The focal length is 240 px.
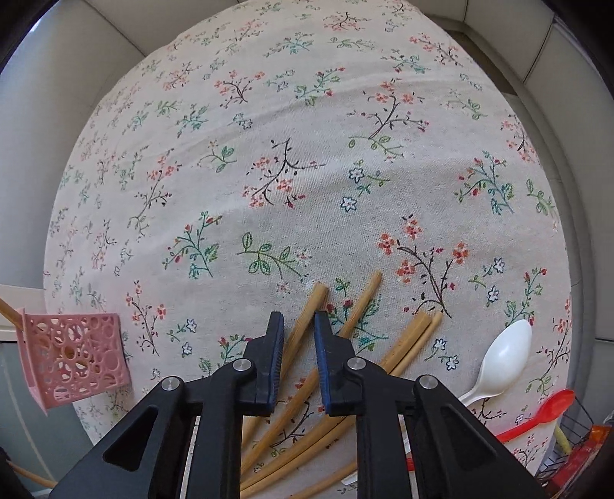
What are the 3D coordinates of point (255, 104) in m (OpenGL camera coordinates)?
(-0.036, 0.126, -0.160)

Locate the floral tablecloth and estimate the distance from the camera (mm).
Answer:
(307, 154), 142 mm

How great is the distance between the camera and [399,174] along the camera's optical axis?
0.125 meters

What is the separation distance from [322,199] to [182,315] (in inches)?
4.77

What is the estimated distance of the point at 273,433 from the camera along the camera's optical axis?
4.76 inches

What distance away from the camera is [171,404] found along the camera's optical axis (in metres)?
0.055

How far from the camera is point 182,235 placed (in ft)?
0.508

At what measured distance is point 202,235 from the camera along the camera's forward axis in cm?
15.0

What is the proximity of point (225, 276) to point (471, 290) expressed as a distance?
150 millimetres

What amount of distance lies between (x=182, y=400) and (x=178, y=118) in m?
0.237

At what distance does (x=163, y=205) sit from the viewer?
0.166 metres

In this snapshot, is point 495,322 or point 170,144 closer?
point 495,322

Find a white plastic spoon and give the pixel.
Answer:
(503,357)

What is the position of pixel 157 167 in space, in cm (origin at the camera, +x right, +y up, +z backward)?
(-13.1, 8.4, -17.6)

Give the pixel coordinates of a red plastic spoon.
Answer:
(545, 413)

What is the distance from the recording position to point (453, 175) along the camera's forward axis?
116 millimetres

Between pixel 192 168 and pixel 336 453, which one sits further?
pixel 192 168

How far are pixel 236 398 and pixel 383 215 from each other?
114 millimetres

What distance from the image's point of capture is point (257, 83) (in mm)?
163
